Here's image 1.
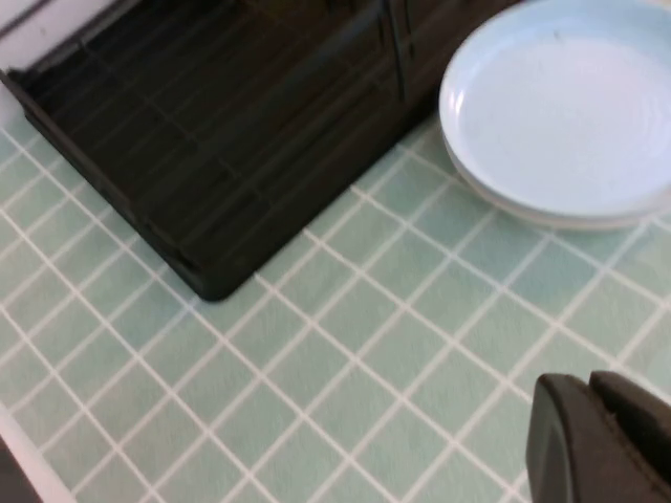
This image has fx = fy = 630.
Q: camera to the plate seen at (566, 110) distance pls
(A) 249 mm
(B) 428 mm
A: (B) 428 mm
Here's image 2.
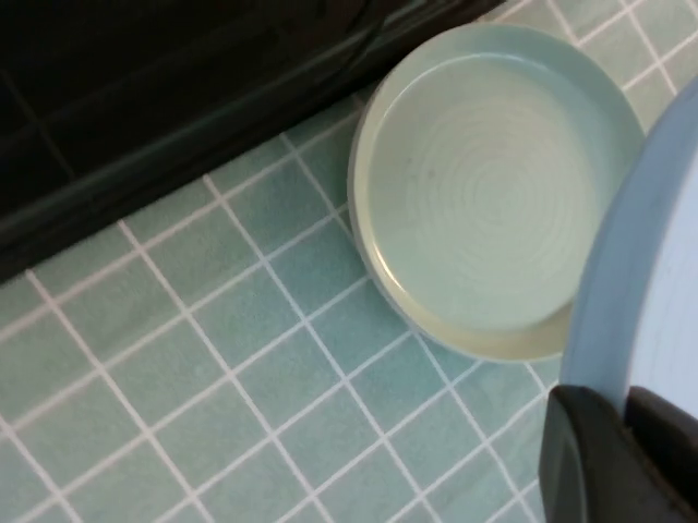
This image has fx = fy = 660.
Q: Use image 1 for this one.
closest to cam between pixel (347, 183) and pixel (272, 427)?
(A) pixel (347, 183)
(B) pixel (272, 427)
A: (B) pixel (272, 427)
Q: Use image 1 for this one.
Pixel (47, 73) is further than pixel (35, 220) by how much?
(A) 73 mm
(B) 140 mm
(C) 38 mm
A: (A) 73 mm
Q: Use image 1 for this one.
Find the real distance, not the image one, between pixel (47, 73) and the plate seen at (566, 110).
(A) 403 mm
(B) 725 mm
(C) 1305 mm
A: (A) 403 mm
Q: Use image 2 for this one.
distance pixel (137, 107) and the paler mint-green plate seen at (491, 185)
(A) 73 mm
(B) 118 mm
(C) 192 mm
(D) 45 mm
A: (C) 192 mm
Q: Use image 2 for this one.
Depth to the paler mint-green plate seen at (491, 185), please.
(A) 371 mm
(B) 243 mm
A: (A) 371 mm
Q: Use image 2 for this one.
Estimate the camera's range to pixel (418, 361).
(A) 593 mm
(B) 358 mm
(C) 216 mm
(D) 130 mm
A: (B) 358 mm
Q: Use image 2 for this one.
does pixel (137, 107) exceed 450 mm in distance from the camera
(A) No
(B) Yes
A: (A) No
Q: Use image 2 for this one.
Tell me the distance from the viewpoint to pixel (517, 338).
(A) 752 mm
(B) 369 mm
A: (B) 369 mm
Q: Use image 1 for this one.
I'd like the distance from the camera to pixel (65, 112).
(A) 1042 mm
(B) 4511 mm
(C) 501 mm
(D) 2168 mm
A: (C) 501 mm
